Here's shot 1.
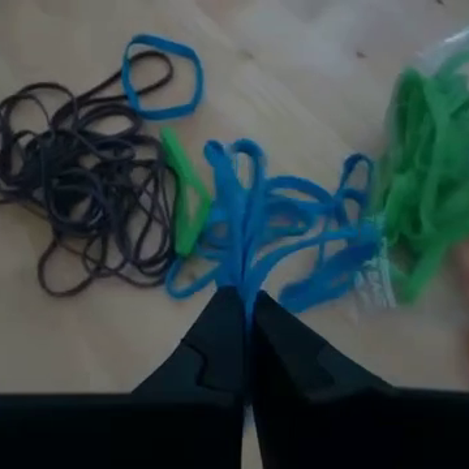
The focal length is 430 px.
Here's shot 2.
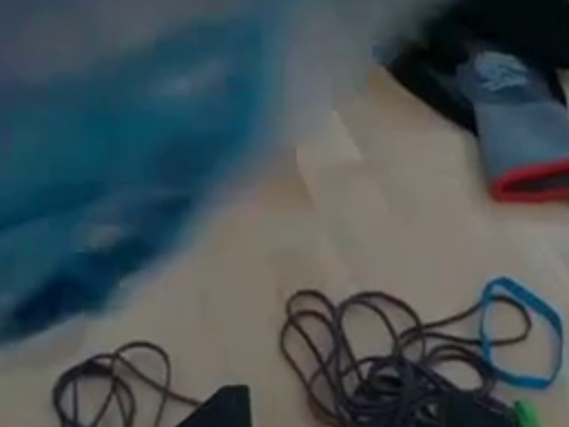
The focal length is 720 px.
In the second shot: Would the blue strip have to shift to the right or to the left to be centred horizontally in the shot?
left
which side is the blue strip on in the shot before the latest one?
left
